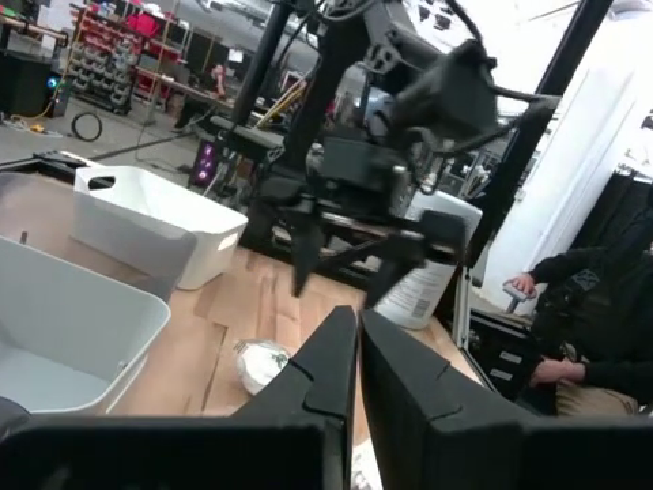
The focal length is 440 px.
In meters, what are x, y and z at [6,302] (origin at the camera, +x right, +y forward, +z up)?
(-0.274, 0.366, -0.049)

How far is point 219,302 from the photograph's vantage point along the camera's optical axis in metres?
0.574

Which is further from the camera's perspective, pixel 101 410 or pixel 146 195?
pixel 146 195

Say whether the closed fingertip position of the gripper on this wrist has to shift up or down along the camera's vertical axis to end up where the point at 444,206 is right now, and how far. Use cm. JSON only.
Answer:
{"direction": "up", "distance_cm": 7.9}

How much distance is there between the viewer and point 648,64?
3708 mm

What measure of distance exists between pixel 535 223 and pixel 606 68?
1437 millimetres

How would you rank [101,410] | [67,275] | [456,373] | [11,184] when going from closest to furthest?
[456,373] < [101,410] < [67,275] < [11,184]

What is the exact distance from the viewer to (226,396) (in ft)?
1.337

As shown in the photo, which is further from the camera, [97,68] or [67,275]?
[97,68]

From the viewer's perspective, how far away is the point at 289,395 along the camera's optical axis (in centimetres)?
6.4

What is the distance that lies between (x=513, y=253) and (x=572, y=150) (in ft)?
3.474

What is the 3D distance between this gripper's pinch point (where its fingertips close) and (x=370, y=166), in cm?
27.3

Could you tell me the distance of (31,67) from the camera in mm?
3382

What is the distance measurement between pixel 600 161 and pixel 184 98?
3739 millimetres

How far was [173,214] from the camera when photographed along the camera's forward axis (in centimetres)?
66.4

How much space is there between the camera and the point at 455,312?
30.39 inches

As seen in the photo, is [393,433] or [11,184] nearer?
[393,433]

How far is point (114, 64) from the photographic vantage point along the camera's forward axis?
384.0 cm

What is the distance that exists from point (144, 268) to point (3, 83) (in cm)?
380.5

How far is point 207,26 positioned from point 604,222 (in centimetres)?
386.3

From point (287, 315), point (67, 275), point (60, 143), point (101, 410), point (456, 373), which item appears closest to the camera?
point (456, 373)

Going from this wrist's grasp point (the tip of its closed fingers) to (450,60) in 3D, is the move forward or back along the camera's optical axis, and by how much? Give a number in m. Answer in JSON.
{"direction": "forward", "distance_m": 0.234}

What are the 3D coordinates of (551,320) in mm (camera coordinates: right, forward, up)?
(475, 935, -160)

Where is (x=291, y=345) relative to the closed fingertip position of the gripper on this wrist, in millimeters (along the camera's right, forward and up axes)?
(-51, 438, -104)

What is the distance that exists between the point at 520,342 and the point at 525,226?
3628mm

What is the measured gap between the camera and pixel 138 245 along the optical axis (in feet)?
1.684

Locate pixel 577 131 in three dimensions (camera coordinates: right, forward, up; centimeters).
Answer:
(224.0, 396.5, 101.4)
